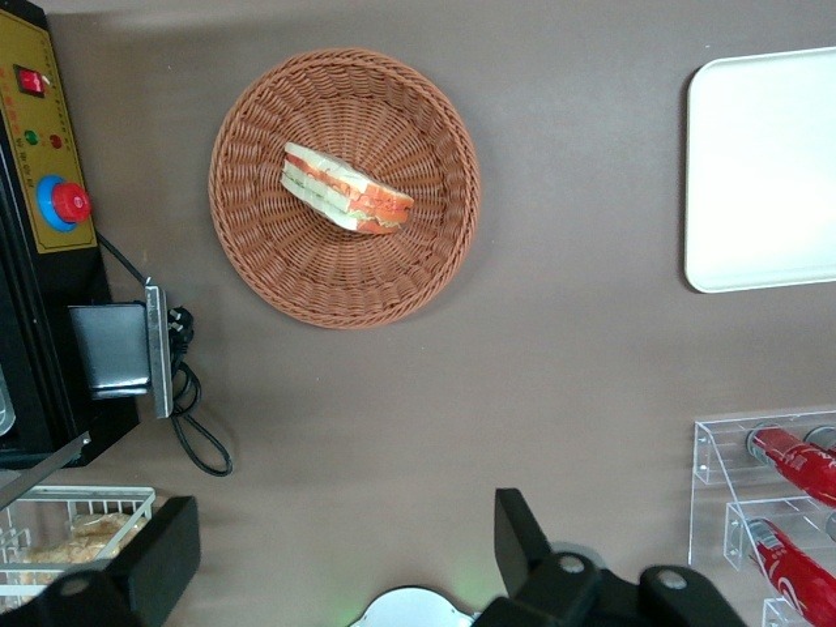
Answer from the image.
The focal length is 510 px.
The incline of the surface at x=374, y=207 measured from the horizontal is 60 deg.
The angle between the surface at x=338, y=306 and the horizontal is 53 deg.
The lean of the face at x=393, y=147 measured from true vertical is 86 deg.
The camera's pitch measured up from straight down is 12 deg.
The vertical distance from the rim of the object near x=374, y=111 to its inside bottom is 4.7 cm.
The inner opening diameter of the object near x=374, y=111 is 27.5 cm.
